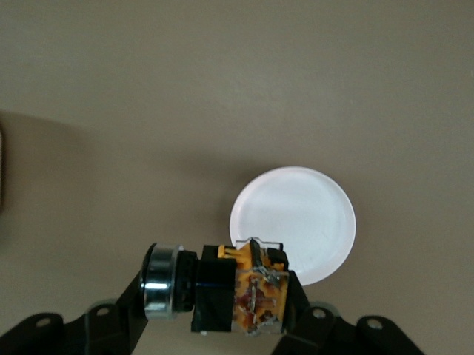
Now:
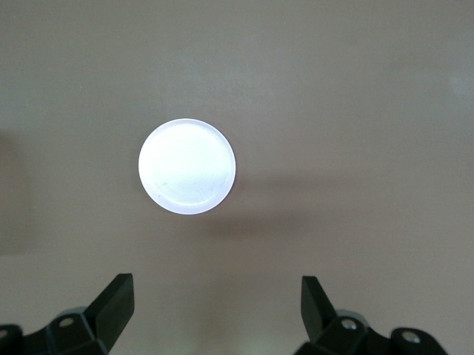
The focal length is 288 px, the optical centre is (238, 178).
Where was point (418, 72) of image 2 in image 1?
out of view
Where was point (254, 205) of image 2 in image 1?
[359, 288]
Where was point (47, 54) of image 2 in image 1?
[153, 46]
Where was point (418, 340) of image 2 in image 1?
on the gripper
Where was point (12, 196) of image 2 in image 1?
[70, 205]
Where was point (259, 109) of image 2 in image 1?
[403, 173]
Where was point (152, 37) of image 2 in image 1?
[290, 52]
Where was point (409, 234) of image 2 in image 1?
out of view
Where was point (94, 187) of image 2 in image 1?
[168, 218]
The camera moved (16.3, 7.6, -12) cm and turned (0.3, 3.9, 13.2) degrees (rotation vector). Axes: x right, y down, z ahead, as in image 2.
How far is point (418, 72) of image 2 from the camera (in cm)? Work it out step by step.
Same point in image 1: out of view, so can't triangulate
Estimated depth ≈ 54.3 cm
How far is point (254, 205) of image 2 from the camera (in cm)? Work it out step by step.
Same point in image 1: (359, 288)
Lens distortion: small
Corrected for the turn = (359, 288) rotated by (-0.3, -3.9, -13.2) degrees = (358, 259)
Disparity in x = 358 − 254 = 104 px
Pixels from centre = 358 − 238 = 120 px
Depth = (focal length × move right − pixels from centre × move ahead) ÷ disparity = (288 × 16.3 − 120 × (-12)) ÷ 104 = (4694.4 − (-1440)) ÷ 104 = 6134.4 ÷ 104 = 59.0 cm
